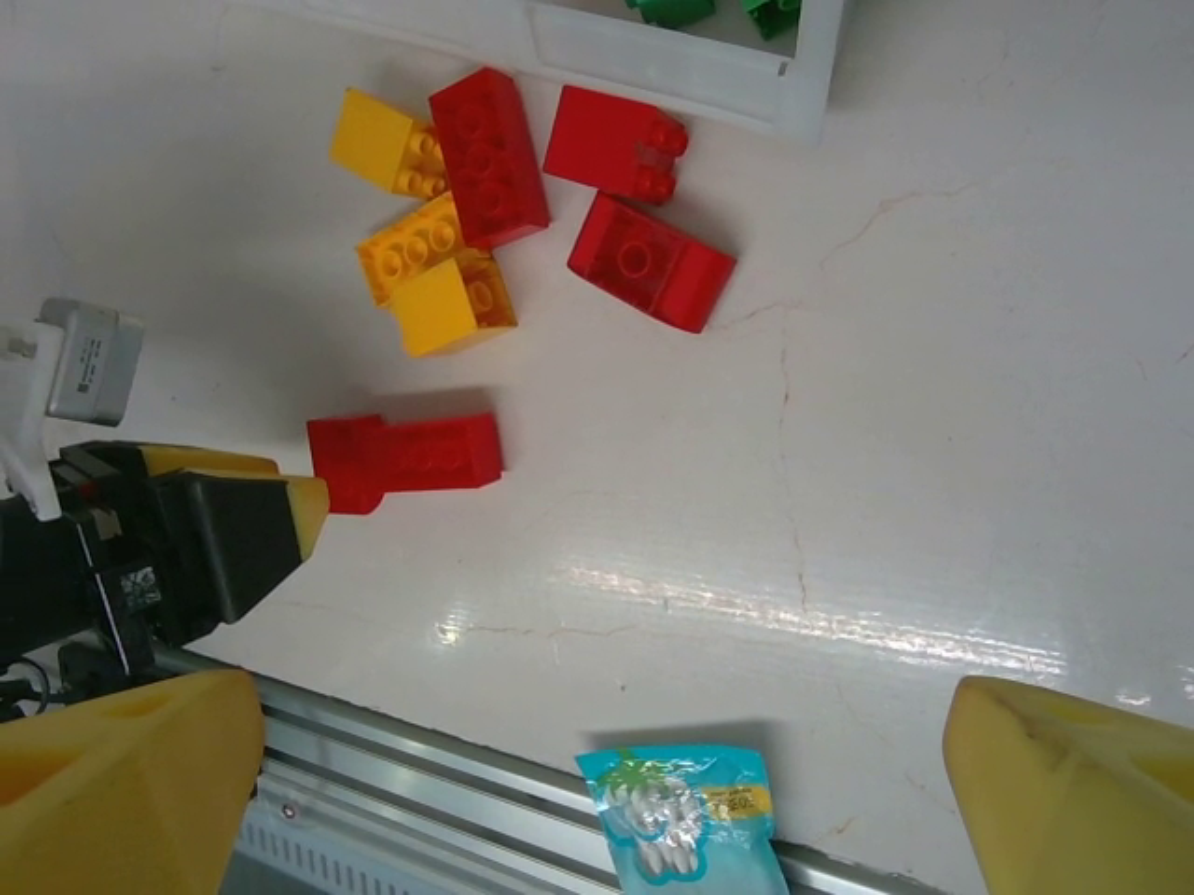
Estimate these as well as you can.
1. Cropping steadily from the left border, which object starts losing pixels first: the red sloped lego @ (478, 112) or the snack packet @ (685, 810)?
the red sloped lego
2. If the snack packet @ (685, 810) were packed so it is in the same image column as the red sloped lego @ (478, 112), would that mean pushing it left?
yes
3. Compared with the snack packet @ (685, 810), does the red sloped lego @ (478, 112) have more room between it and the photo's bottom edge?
yes
